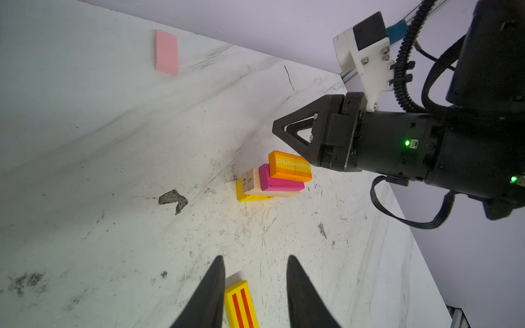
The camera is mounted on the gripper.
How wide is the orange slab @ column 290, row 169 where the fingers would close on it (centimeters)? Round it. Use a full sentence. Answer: The orange slab @ column 290, row 169 is approximately 3 centimeters in width.
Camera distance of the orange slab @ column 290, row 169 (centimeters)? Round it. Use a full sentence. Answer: The orange slab @ column 290, row 169 lies at roughly 22 centimeters from the camera.
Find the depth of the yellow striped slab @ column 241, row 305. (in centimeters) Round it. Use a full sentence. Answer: The depth of the yellow striped slab @ column 241, row 305 is 21 centimeters.
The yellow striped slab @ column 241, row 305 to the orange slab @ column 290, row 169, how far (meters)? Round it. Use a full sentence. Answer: The distance from the yellow striped slab @ column 241, row 305 to the orange slab @ column 290, row 169 is 0.15 meters.
